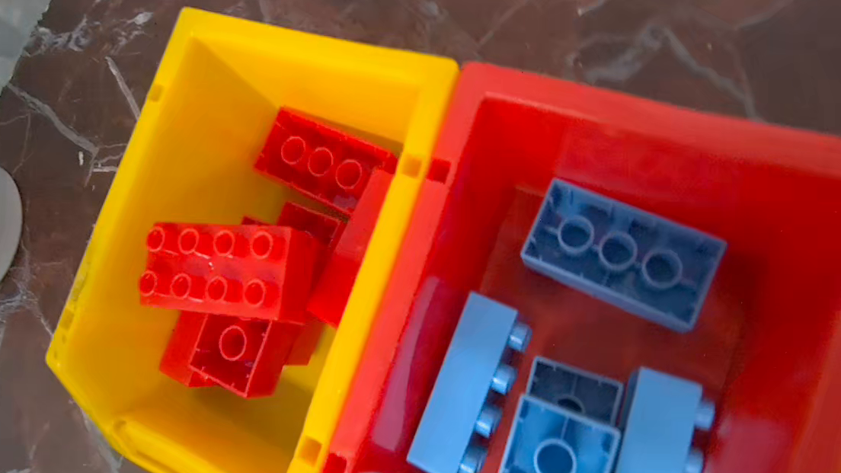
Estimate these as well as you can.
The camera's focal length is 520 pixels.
(1) To set a sponge in the same half of the image as the blue lego at pixel (643, 263), should the robot put it in the left or right half?
Solution: right
(2) If we cropped this photo down to only its left half, would the part of the red container at pixel (805, 199) still be in it?
Solution: no
